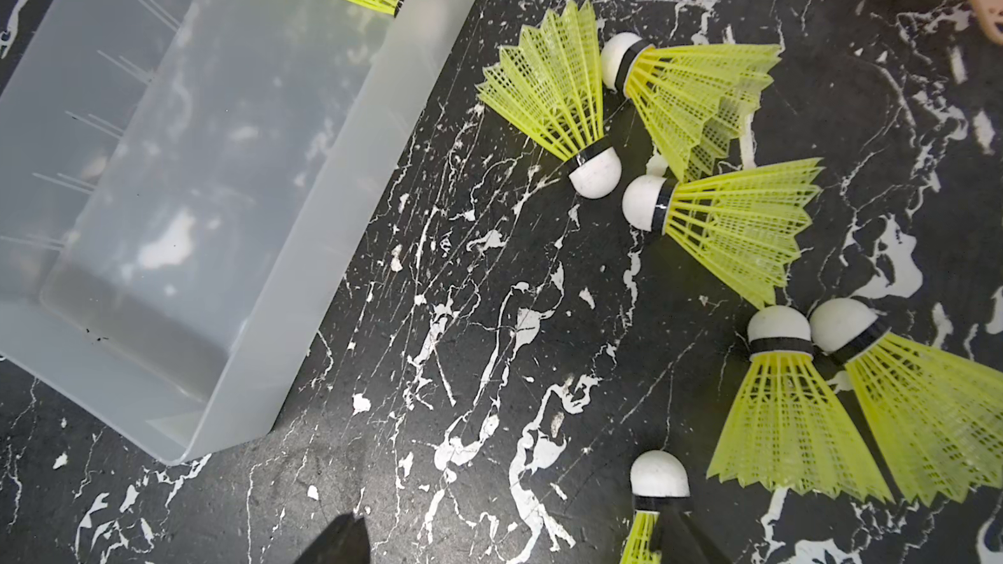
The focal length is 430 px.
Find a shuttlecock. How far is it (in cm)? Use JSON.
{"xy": [956, 419], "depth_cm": 16.7}
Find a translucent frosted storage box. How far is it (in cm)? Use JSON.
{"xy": [137, 247], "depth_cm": 25.6}
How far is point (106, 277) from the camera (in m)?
0.256
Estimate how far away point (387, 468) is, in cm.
23.1
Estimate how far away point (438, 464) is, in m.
0.229
